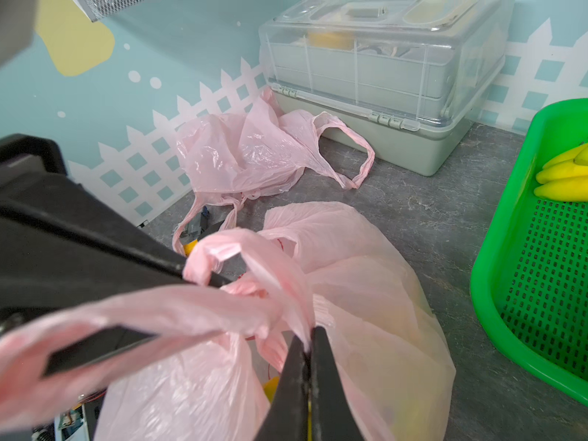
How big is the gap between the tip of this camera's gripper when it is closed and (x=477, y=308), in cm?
21.3

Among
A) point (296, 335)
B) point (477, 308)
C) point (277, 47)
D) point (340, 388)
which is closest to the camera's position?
point (340, 388)

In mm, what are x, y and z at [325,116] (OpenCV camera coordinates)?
(63, -193, 480)

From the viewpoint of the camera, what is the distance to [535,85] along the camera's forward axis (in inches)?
16.28

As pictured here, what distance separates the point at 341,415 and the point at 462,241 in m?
0.382

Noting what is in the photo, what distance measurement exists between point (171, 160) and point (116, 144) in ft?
0.364

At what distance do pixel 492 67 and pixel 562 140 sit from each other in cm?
15.0

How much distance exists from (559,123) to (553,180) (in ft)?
0.257

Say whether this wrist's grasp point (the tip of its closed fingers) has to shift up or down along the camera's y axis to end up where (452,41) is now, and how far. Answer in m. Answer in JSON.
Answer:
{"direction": "up", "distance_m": 0.252}

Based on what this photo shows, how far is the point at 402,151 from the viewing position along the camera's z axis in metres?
0.425

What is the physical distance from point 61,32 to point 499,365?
0.762 meters

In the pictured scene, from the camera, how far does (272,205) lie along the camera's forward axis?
0.503 metres

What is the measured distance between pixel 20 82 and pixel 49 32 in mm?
87

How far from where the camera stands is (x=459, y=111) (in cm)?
34.8

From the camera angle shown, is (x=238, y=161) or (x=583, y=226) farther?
(x=238, y=161)

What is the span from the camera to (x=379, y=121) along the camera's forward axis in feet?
1.306

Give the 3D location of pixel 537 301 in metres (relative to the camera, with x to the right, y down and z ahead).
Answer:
(0.300, 0.093, 0.290)

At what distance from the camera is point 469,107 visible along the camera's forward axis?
35.7 cm

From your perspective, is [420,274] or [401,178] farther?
[401,178]

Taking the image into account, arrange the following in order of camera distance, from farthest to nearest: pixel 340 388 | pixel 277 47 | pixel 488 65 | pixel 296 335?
1. pixel 277 47
2. pixel 488 65
3. pixel 296 335
4. pixel 340 388

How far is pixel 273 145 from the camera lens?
1.698 feet

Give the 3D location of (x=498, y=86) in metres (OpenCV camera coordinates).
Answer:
(0.402, -0.245, 0.456)

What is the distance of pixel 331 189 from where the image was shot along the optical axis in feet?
1.590

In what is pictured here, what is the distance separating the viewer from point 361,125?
441mm

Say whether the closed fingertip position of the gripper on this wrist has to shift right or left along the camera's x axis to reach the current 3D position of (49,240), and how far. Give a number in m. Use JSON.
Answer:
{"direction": "left", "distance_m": 0.080}

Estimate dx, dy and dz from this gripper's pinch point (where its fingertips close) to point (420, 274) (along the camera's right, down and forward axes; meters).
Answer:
(0.178, 0.024, 0.251)

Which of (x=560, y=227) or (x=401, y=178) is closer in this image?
(x=560, y=227)
